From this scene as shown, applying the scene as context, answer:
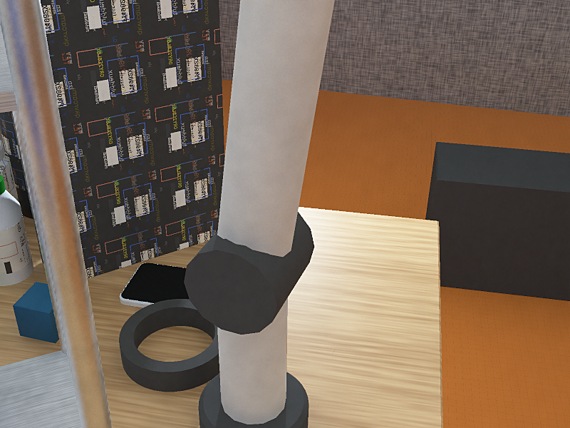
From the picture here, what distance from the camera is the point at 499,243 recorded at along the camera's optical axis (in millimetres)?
1767

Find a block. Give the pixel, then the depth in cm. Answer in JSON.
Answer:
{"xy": [36, 314], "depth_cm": 65.8}

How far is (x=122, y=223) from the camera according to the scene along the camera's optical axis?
2.469ft

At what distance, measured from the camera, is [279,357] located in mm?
524

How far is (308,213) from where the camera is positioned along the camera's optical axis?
88.3cm

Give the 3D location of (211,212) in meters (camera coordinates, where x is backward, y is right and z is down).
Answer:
(-0.809, -0.085, -0.002)

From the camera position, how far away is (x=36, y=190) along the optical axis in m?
0.38

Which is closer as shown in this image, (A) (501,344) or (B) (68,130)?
(B) (68,130)

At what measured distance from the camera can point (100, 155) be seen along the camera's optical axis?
0.70 meters

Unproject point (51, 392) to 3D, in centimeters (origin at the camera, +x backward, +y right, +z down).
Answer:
(-60.6, -20.2, 15.5)

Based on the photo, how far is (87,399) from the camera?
455mm

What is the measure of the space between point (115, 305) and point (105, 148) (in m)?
0.16

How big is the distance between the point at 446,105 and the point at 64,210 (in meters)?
2.70

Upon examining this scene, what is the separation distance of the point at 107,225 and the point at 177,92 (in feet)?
0.52

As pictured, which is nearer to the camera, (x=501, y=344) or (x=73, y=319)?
(x=73, y=319)

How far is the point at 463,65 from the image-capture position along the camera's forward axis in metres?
2.84

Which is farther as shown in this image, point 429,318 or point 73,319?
point 429,318

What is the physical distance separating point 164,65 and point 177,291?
0.23 m
